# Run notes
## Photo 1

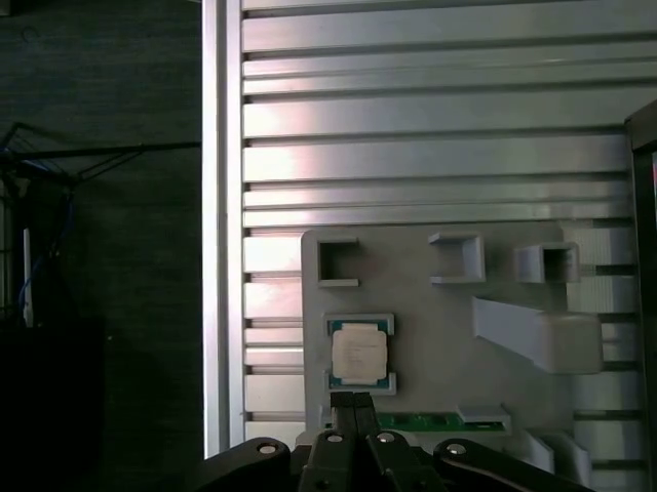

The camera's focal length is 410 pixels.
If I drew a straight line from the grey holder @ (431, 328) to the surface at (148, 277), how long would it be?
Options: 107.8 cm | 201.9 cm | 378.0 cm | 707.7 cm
107.8 cm
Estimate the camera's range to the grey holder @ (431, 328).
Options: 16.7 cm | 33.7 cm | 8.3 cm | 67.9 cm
33.7 cm
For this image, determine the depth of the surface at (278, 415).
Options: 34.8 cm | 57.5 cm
34.8 cm
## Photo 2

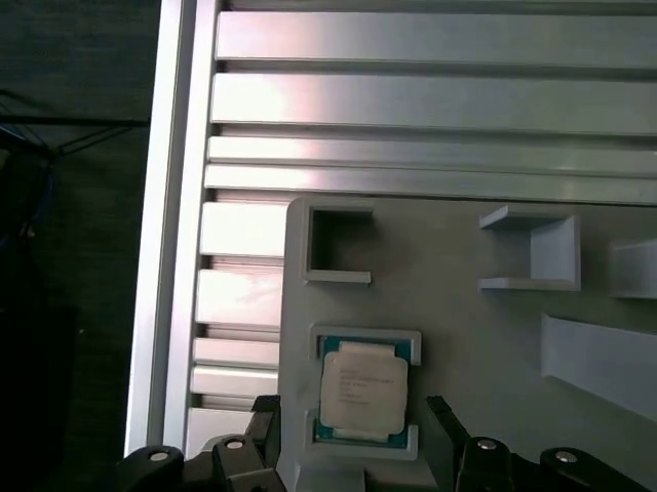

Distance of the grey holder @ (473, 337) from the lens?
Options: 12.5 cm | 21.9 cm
21.9 cm
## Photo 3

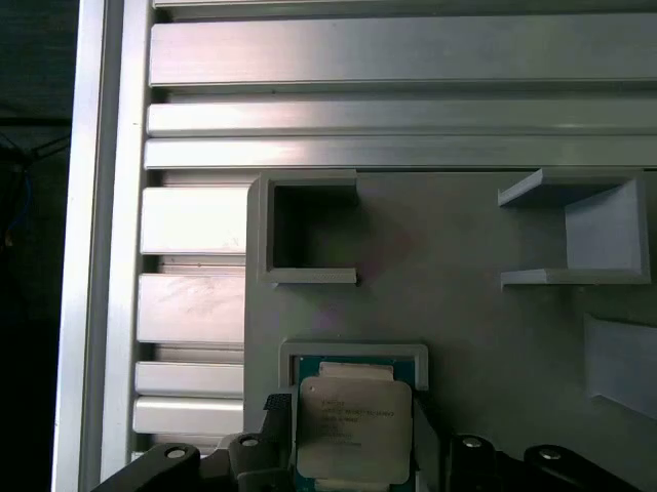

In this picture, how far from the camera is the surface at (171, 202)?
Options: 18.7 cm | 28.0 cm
18.7 cm
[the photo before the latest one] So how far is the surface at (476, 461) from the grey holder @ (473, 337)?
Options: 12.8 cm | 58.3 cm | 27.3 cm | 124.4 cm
12.8 cm
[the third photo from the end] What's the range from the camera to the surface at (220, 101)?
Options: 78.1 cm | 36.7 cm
36.7 cm
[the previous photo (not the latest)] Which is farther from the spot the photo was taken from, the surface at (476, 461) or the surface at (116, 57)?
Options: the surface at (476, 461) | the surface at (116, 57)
the surface at (116, 57)
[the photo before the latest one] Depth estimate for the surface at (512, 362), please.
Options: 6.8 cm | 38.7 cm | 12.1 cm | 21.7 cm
21.7 cm
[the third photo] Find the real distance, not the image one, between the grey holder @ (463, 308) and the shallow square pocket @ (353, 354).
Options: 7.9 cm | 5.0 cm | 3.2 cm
5.0 cm
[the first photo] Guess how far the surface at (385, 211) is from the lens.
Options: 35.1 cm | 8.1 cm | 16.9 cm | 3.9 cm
35.1 cm
